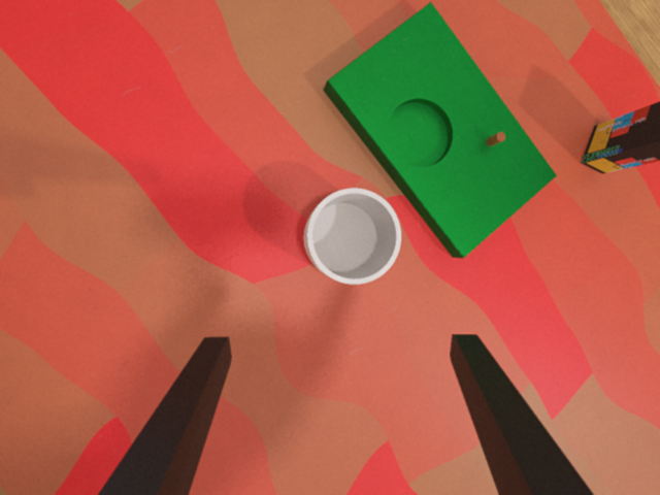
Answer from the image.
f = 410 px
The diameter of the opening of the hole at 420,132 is 4.1 centimeters.
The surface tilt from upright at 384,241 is 3 deg.
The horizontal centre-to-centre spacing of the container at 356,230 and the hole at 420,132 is 7.7 centimeters.
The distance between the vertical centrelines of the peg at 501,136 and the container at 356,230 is 10.8 centimeters.
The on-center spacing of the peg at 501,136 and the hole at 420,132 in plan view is 4.5 centimeters.
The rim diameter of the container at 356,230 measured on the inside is 4.5 centimeters.
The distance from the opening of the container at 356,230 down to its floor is 3.3 centimeters.
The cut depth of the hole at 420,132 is 0.7 centimeters.
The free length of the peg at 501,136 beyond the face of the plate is 1.2 centimeters.
